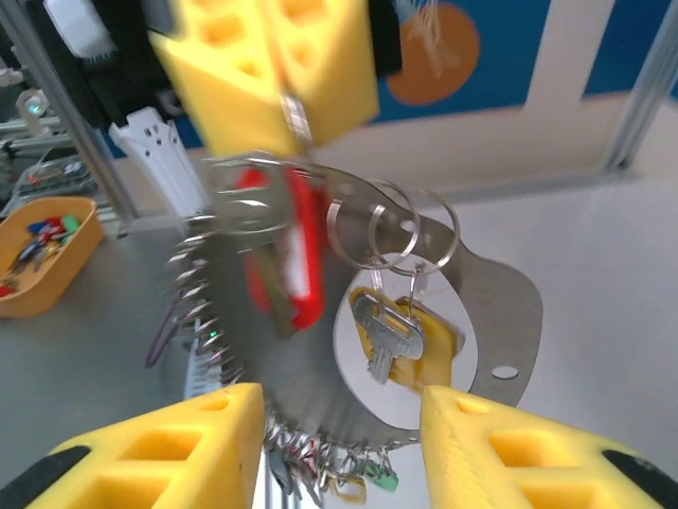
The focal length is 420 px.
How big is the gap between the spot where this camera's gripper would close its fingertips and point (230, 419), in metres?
0.03

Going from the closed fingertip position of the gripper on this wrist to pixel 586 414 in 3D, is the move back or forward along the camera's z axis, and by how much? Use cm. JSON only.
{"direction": "forward", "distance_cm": 40.5}

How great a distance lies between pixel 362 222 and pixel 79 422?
605 mm

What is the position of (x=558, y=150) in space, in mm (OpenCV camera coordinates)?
(461, -217, 858)

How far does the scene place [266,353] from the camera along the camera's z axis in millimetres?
119

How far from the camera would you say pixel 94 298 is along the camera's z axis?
2.257 feet

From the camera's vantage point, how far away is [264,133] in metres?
0.10

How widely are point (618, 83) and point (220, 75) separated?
915 mm

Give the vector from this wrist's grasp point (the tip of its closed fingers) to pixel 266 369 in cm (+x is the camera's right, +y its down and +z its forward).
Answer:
(-2.2, 0.0, 3.0)

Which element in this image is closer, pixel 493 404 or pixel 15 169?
pixel 493 404

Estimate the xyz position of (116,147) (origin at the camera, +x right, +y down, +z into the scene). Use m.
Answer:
(-0.395, -0.190, 0.739)

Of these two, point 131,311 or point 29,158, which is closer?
point 131,311

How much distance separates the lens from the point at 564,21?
0.67m

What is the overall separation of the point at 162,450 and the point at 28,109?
4.189 ft

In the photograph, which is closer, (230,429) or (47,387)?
(230,429)

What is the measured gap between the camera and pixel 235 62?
0.09m

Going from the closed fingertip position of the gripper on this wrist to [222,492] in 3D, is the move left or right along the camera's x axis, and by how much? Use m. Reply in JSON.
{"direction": "left", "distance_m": 0.020}

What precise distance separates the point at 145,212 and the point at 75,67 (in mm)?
461

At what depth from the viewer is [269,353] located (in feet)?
0.39

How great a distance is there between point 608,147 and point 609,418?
607mm

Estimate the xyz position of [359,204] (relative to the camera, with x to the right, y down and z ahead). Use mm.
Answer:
(5, -11, 94)

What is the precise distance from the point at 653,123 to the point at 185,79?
976 millimetres

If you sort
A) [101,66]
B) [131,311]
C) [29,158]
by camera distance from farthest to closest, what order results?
[29,158] → [131,311] → [101,66]

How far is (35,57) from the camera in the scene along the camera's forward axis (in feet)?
2.00

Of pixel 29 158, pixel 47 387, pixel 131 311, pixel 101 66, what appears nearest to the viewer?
pixel 101 66

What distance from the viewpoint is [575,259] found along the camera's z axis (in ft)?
2.21

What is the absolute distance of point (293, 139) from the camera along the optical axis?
9.1 centimetres
